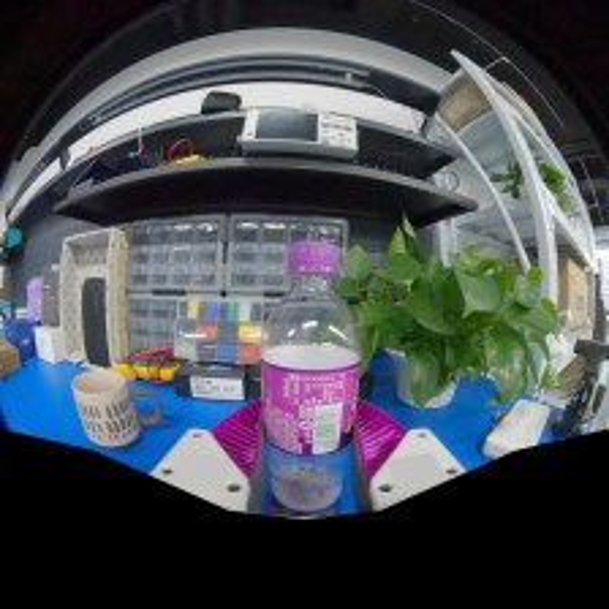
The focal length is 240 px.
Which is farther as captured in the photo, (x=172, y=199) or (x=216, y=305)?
(x=172, y=199)

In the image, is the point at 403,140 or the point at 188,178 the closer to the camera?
the point at 188,178

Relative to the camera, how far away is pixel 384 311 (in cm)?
28.7

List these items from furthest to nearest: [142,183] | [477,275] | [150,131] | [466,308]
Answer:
[150,131]
[142,183]
[477,275]
[466,308]

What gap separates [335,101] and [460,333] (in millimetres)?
908

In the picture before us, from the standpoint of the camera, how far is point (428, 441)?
83mm

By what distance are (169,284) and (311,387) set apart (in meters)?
0.516

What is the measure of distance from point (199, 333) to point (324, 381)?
0.420 meters

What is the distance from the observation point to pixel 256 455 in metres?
0.086

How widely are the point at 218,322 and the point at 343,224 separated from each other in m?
0.356

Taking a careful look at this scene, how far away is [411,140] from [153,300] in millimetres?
811

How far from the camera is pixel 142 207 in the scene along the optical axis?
1.786ft

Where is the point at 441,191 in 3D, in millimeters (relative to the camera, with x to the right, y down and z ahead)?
(303, -249, 421)

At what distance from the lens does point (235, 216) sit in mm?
498

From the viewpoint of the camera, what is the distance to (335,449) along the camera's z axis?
0.115 meters

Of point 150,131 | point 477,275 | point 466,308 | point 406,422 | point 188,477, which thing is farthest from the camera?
point 150,131

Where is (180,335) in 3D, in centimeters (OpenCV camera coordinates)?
(-26.4, 6.8, 45.3)

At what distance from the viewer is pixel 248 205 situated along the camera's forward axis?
0.630 m

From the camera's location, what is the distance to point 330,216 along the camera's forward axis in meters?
0.706

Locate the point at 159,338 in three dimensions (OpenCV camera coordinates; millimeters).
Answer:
(-365, 87, 508)

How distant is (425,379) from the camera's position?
0.244 metres

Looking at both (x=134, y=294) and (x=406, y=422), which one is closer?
(x=406, y=422)

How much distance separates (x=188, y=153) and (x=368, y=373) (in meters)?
0.795
